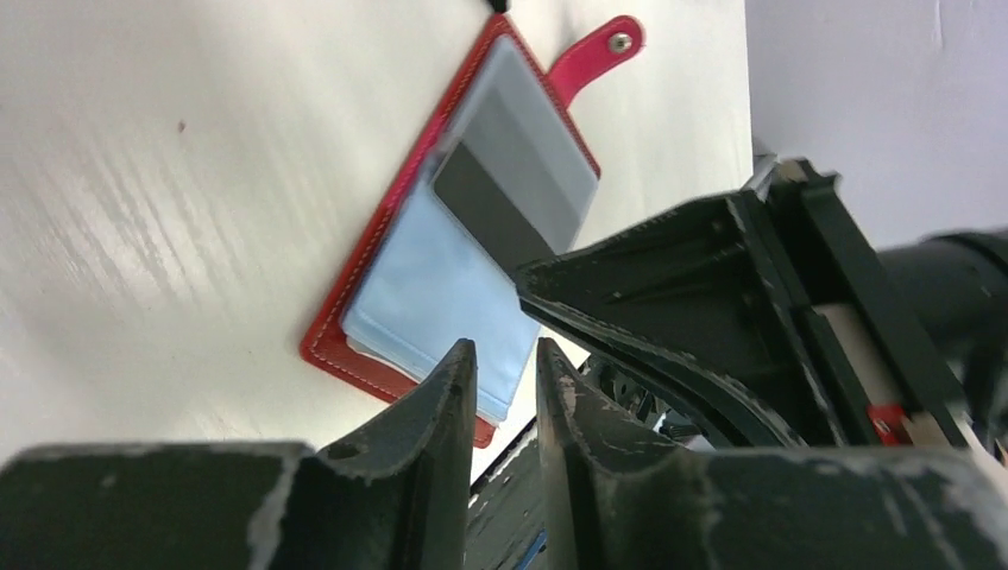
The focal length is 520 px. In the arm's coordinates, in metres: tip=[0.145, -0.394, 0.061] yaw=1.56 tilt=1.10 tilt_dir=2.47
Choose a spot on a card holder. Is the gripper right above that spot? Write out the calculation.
Card holder: pixel (327, 350)
Going straight down, the gripper lands at: (399, 330)
Offset right in the picture ~ -0.024 m
Offset up in the picture ~ -0.003 m
Picture right, in the arm's axes = (cos(yaw), sin(yaw)) = (cos(1.56), sin(1.56)) = (0.011, 1.000)
Picture up, in the arm's axes = (-sin(yaw), cos(yaw)) = (-1.000, 0.011)
Move = offset right * picture right + offset up * picture up = -0.024 * (0.011, 1.000) + (-0.003) * (-1.000, 0.011) = (0.003, -0.024) m
Target = tip + move = (0.145, -0.394) + (0.003, -0.024) = (0.148, -0.418) m
Length of the move = sqrt(0.003**2 + (-0.024)**2) = 0.024 m
Lined up (within 0.02 m)? 0.024 >= 0.02, so no
